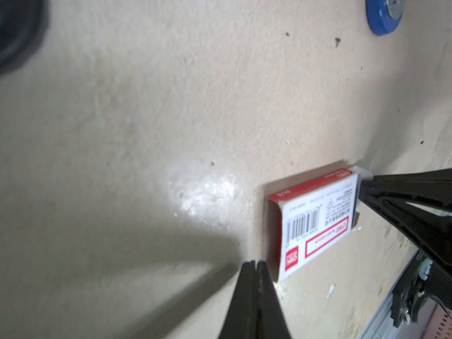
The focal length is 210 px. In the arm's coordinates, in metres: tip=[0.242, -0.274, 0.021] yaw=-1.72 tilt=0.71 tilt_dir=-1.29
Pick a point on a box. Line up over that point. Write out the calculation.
Box: at (309, 219)
Going straight down, the gripper lands at: (240, 263)
Error right in the image: about 0.036 m
Error up in the image: about 0.014 m
Image right, in the arm's axes = (cos(yaw), sin(yaw)) = (cos(-1.72), sin(-1.72)) = (-0.149, -0.989)
Image up, in the arm's axes = (-sin(yaw), cos(yaw)) = (0.989, -0.149)
Move = error right * image right + error up * image up = 0.036 * (-0.149, -0.989) + 0.014 * (0.989, -0.149) = (0.008, -0.038) m
Goal = tip + move = (0.242, -0.274) + (0.008, -0.038) = (0.250, -0.312) m
Distance to move = sqrt(0.008^2 + (-0.038)^2) = 0.039 m
Lined up before the move (within 0.02 m)? 0.039 >= 0.02, so no
